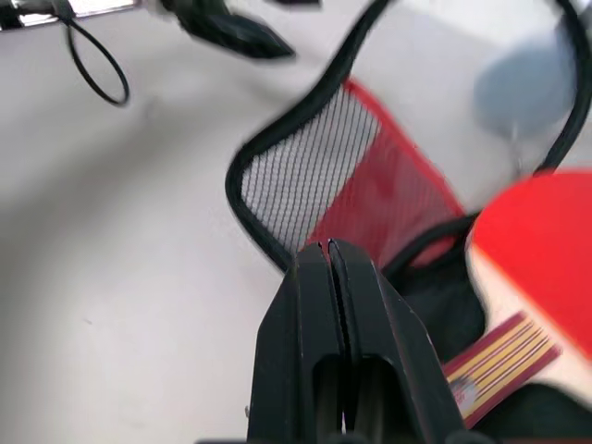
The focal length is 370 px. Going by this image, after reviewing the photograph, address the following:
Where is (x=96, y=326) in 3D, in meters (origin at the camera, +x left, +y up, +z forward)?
(0.119, -0.064, 0.222)

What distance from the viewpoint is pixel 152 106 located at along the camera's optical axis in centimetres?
34.2

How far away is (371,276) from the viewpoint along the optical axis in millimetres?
75

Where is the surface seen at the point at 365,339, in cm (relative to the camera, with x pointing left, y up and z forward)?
(-1.2, -2.0, 6.1)

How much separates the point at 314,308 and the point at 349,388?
0.58 inches

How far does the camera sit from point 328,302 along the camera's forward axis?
0.224ft

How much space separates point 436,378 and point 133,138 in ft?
1.065

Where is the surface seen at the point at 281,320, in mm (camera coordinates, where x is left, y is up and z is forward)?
(2, -19, 69)

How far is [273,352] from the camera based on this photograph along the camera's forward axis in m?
0.063

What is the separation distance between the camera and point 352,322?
64 millimetres

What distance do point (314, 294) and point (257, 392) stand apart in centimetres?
2.0

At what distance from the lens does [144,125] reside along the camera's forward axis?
33.0cm

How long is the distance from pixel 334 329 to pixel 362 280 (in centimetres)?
1.4

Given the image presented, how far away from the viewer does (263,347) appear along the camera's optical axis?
2.55 inches

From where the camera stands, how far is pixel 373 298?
0.069m

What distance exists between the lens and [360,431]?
0.067m
